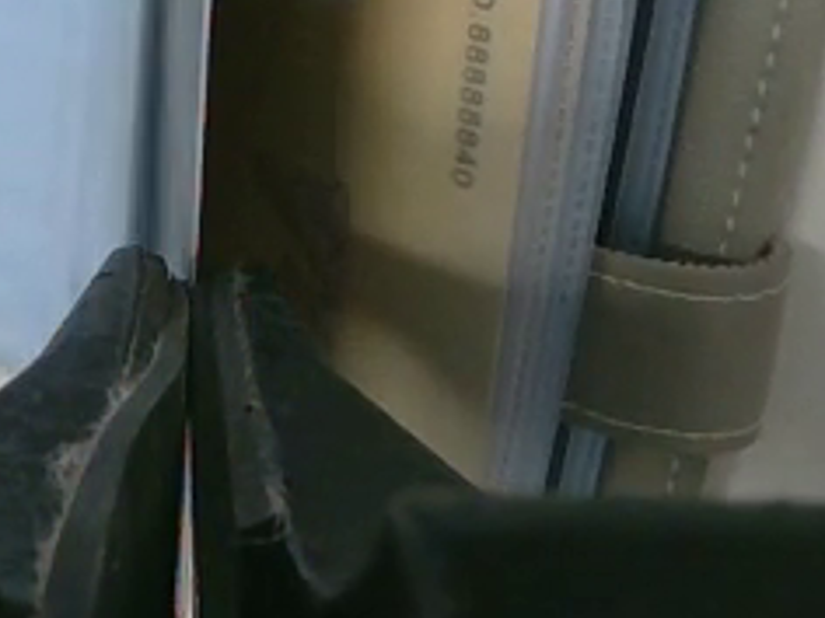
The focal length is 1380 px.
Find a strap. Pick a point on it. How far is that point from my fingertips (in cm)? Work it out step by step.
Where the fingertips would meet: at (191, 283), depth: about 14.9 cm
Strap: at (679, 329), depth: about 15.2 cm
Ahead = object depth - fingertip depth = 15.2 - 14.9 = 0.3 cm
Right of the fingertips: about 5.4 cm
Down from the fingertips: about 0.6 cm
Distance = sqrt(ahead^2 + right^2 + down^2) = sqrt(0.3^2 + 5.4^2 + 0.6^2) = 5.4 cm
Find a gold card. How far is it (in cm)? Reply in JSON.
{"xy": [421, 123], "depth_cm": 15.3}
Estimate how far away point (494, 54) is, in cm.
14.4
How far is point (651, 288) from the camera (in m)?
0.154
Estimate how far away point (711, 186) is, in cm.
14.9
